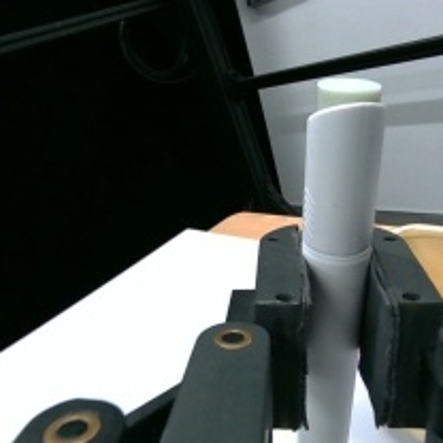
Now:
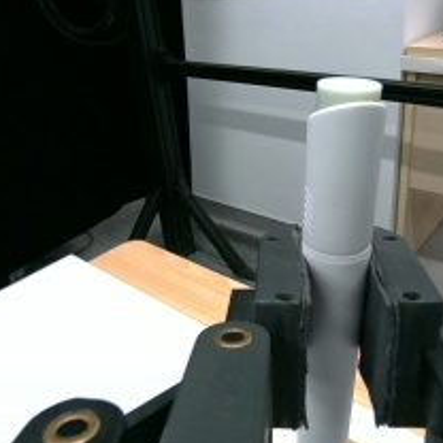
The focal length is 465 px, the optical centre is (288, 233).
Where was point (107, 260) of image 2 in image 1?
[223, 229]
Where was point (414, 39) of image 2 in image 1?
out of view
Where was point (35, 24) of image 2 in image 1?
[126, 76]
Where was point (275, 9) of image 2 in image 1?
[326, 8]
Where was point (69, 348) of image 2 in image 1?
[201, 285]
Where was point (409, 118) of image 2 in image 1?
out of view
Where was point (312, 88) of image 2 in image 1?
[372, 64]
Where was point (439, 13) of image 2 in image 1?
out of view
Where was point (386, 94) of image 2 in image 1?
out of view
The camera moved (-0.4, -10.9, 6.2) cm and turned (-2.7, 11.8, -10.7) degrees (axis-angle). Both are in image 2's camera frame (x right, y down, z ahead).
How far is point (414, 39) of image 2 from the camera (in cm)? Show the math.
Match in image 1: out of view, so can't triangulate
Estimated depth ≈ 129.3 cm
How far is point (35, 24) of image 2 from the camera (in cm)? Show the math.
Match in image 1: (126, 76)
Lens distortion: small
Corrected for the turn = (126, 76) rotated by (2.7, -11.8, 10.7) degrees = (44, -5)
Disparity in y = -5 - 24 = -29 px
Pixels from centre = -5 - 233 = -238 px
Depth = (focal length · move down - pixels from centre · move ahead) / disparity = (465 · (-10.9) - (-238) · 6.2) / (-29) = (-5068.5 - (-1475.6)) / (-29) = -3592.9 / (-29) = 123.9 cm
